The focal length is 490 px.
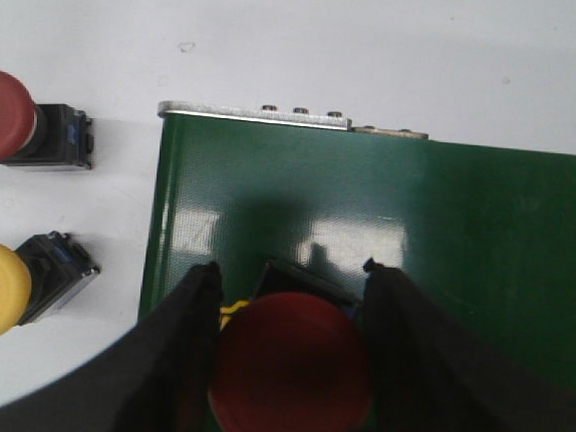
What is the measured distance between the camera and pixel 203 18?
27.3cm

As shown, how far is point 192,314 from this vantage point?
0.10 m

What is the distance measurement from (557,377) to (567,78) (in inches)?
6.63

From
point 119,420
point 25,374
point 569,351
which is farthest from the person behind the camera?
point 25,374

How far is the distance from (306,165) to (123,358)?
0.13 m

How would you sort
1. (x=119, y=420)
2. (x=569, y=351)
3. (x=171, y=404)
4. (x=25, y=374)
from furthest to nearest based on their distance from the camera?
1. (x=25, y=374)
2. (x=569, y=351)
3. (x=171, y=404)
4. (x=119, y=420)

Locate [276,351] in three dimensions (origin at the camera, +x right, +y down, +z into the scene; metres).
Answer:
(-0.003, 0.031, 0.116)

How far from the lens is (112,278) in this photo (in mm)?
265

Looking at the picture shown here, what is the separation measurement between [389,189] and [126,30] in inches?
6.88

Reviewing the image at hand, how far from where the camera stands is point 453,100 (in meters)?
0.27

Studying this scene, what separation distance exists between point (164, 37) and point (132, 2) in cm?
2.7

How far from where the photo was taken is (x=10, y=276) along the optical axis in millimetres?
191

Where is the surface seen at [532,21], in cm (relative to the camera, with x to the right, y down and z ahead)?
(14.0, -11.2, 27.7)

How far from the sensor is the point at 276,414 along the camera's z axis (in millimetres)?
114

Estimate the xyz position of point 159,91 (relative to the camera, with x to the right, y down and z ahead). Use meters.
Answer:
(-0.071, -0.069, 0.270)

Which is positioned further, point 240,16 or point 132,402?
point 240,16

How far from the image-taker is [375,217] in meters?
0.20

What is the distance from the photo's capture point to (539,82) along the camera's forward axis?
275 mm

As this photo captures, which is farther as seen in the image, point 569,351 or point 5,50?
point 5,50

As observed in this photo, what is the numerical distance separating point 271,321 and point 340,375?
2.0 cm

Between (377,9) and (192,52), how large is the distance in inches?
4.26

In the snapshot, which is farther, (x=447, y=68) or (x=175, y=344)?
(x=447, y=68)

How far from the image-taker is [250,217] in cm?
20.0
